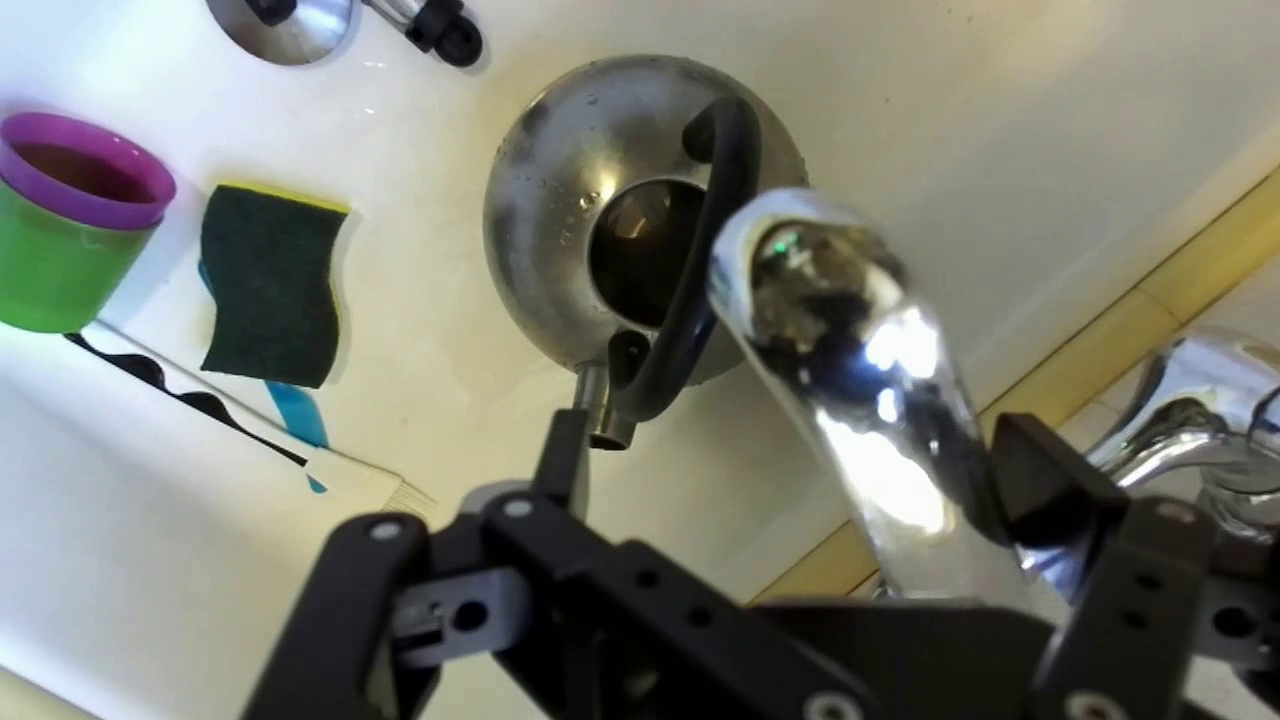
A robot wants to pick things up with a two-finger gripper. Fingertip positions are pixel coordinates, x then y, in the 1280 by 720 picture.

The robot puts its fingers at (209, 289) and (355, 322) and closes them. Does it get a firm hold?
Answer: Yes

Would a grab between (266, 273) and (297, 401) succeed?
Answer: No

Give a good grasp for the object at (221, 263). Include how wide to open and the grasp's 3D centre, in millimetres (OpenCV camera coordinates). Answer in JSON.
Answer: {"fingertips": [[199, 274], [356, 297]], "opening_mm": 90, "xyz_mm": [-226, -47, 453]}

